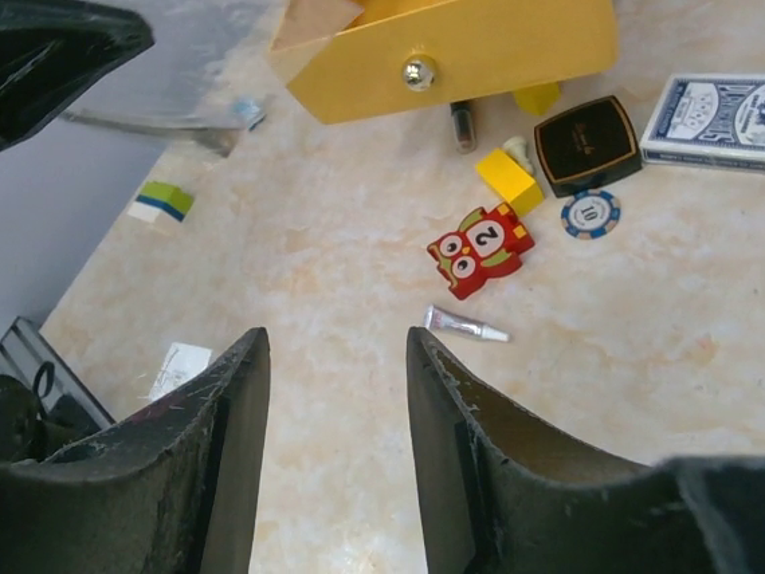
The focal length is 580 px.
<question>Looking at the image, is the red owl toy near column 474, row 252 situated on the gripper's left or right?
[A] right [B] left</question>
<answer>[A]</answer>
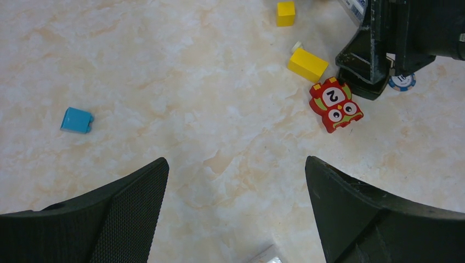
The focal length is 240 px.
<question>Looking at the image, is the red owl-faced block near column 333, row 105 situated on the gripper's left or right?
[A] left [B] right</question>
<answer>[B]</answer>
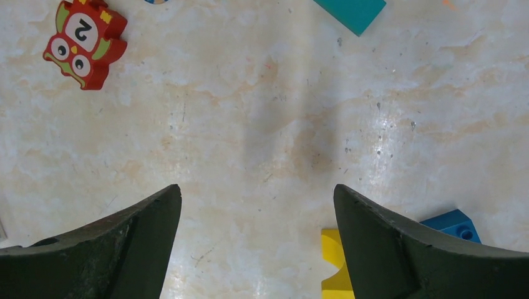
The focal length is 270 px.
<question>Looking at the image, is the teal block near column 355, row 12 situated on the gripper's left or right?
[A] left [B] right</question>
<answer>[B]</answer>
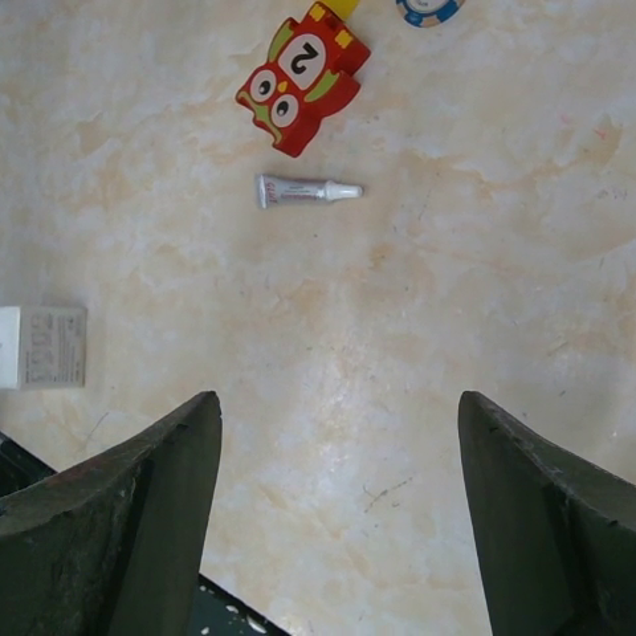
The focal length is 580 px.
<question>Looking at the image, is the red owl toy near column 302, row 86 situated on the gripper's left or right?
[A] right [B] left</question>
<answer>[B]</answer>
